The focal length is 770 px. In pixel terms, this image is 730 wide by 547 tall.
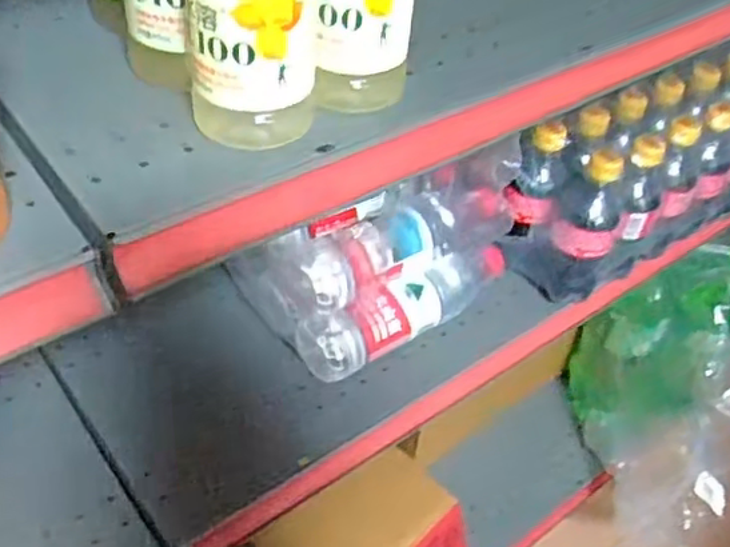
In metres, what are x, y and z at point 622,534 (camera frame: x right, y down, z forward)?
(0.375, 0.380, 1.122)

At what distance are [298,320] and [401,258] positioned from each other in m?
0.10

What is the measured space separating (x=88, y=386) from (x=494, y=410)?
0.70m

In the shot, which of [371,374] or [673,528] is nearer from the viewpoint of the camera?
[371,374]

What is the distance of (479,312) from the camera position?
30.37 inches

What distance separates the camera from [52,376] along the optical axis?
0.65 metres

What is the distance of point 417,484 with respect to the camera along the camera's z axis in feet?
2.85

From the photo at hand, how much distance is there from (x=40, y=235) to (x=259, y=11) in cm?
14.1

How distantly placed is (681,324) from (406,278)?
49.6 centimetres

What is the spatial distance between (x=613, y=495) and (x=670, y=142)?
553 millimetres

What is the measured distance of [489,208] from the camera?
29.17 inches

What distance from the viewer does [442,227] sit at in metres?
0.70

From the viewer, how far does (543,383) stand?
1165 mm

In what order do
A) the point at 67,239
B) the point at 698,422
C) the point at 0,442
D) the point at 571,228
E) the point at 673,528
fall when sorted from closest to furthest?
the point at 67,239 < the point at 0,442 < the point at 571,228 < the point at 698,422 < the point at 673,528

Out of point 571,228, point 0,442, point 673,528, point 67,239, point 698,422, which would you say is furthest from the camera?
point 673,528

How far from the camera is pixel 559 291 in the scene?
78.8 centimetres

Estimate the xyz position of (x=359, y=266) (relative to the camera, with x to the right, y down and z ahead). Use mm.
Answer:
(-4, -6, 655)

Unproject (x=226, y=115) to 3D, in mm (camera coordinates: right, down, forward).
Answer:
(-72, -82, 404)

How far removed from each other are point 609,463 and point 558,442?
0.08 metres

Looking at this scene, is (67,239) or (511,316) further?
(511,316)

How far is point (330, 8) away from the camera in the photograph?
1.302ft

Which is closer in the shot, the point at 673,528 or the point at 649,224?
the point at 649,224

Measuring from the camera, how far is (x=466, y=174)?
0.70 m
